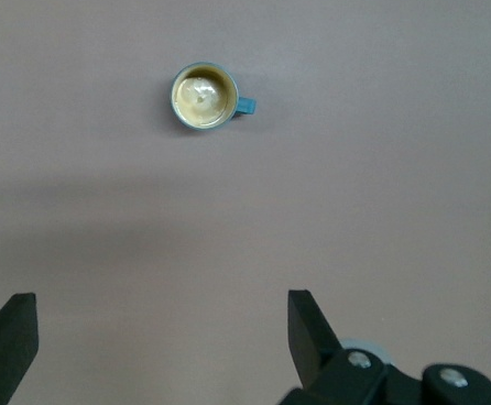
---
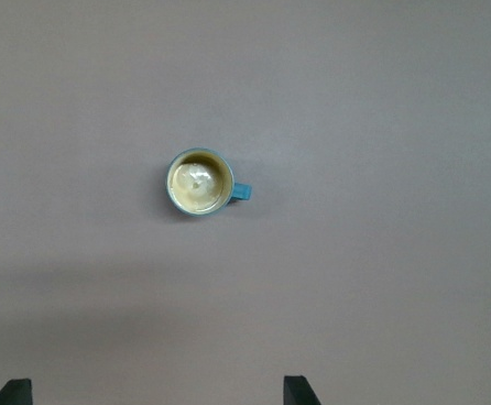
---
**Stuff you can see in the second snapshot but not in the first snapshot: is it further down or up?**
up

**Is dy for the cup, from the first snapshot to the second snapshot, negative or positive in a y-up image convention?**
negative

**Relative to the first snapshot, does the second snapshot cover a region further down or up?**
up

